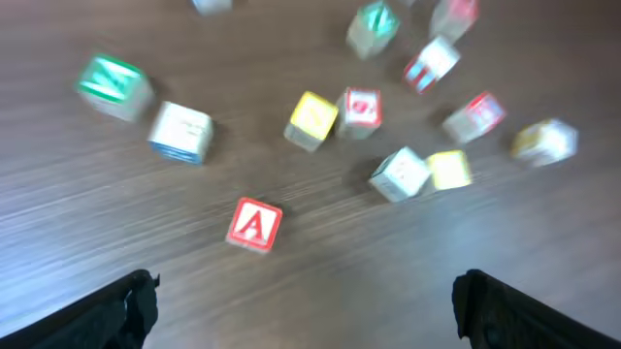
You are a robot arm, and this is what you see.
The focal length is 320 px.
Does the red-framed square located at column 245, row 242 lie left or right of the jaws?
Left, no doubt.
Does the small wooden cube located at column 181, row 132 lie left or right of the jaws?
Left, no doubt.
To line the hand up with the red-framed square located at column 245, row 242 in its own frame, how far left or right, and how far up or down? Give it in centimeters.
Move 4.9 centimeters to the left and 7.7 centimeters down.
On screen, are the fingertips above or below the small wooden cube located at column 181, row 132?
The fingertips appear below the small wooden cube located at column 181, row 132 in the camera image.
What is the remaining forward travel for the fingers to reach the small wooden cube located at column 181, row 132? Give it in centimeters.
Looks like 16.4 centimeters.
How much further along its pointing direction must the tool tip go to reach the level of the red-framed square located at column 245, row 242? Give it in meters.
0.119 meters or so.
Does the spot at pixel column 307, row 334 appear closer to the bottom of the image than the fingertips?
Yes.
